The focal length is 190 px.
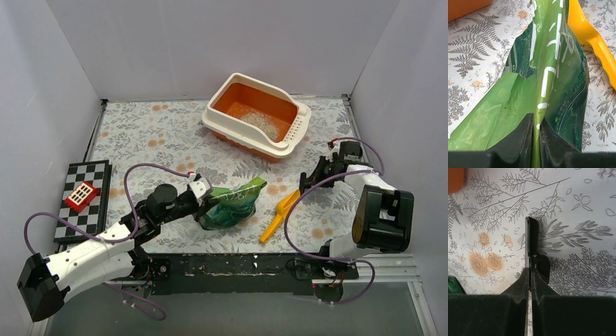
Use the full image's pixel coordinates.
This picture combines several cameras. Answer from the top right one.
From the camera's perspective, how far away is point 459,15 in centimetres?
40.1

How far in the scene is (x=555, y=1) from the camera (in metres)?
0.16

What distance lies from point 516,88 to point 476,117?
4.5 centimetres

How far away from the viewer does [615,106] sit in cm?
31.4

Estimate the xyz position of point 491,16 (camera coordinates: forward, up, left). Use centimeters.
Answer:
(41.4, 14.2, 8.4)

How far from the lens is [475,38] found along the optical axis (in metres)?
0.39

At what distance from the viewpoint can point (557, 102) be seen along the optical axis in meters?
0.16

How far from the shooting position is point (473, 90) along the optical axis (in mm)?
335

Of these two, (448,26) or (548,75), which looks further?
(448,26)

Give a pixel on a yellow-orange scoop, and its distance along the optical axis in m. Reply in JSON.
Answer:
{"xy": [600, 51], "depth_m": 0.326}

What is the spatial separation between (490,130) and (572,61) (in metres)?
0.09

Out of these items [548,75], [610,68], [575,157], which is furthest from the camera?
[610,68]

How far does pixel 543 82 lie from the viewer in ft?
0.41

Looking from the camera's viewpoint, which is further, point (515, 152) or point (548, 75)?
point (548, 75)

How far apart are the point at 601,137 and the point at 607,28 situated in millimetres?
225

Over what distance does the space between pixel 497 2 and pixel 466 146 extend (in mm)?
365

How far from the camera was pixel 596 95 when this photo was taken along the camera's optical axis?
12.75 inches

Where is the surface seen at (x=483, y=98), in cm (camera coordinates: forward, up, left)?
(18.0, -1.4, 4.5)
